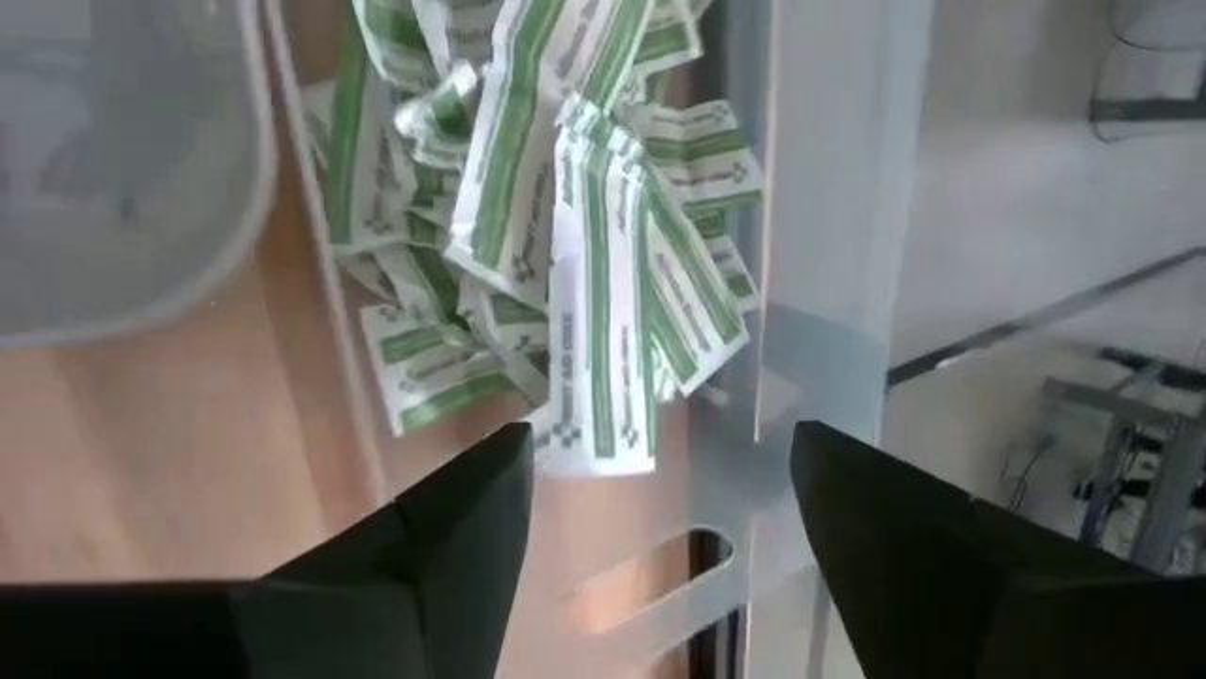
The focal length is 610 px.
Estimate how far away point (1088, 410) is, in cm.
272.4
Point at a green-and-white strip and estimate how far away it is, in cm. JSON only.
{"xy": [692, 138], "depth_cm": 18.1}
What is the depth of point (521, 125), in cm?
13.0
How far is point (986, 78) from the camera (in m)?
1.783
